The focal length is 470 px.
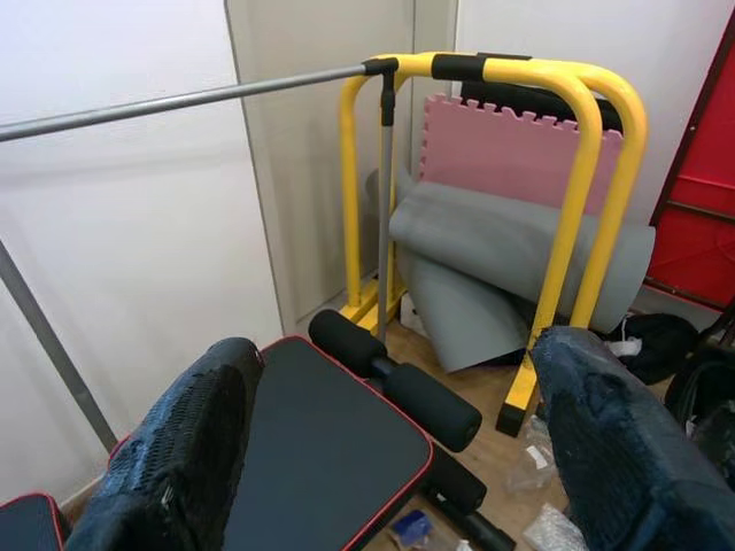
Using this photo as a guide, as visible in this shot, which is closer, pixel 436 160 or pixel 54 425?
pixel 54 425

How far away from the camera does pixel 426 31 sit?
119.6cm

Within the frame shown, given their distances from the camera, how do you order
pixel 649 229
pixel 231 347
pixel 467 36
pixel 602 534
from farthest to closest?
pixel 467 36, pixel 649 229, pixel 231 347, pixel 602 534

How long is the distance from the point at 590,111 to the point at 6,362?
0.988 metres

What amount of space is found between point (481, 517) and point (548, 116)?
85.5cm

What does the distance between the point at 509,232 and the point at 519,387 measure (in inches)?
13.54

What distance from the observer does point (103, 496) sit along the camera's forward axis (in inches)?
2.41

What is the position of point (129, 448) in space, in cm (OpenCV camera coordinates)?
(-3.6, 2.6, 6.8)

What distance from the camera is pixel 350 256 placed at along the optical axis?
1130 millimetres

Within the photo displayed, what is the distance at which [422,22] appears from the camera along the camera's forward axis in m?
1.187

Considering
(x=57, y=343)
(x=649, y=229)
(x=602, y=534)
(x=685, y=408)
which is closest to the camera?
(x=602, y=534)

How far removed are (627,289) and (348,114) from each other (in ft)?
2.223

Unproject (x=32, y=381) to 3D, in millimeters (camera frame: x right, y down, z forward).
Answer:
(-544, 173, 741)

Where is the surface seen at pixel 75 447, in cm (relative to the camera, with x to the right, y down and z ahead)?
(-54.9, 32.1, 85.3)

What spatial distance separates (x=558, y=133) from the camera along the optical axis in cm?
105.1

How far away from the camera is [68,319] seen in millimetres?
731

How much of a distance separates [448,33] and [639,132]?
0.618 meters

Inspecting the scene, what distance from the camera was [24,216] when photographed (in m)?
0.624

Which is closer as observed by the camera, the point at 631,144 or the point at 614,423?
the point at 614,423

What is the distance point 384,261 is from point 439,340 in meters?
0.236

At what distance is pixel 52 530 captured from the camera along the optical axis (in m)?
0.509

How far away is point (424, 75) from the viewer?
0.858 meters

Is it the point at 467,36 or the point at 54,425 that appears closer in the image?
the point at 54,425
